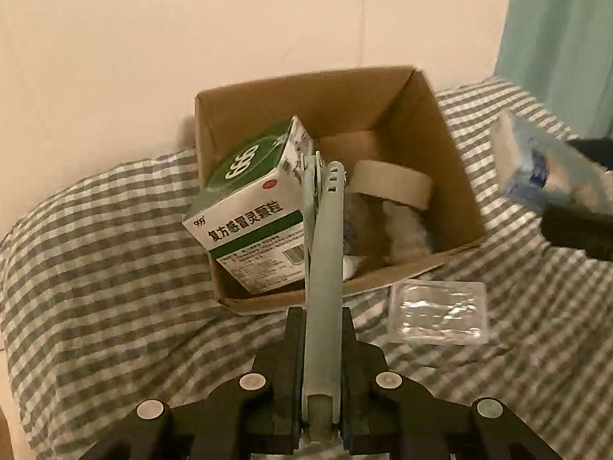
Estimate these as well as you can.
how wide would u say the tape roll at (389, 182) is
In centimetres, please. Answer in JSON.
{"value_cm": 3.1}
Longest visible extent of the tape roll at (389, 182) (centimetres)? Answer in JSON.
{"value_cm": 7.3}
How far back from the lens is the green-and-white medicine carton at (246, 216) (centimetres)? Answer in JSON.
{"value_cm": 18.9}
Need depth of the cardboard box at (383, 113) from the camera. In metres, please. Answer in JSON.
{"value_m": 0.356}
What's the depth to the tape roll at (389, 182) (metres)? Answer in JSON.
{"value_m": 0.278}
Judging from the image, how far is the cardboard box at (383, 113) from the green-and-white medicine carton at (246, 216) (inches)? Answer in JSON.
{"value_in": 9.4}
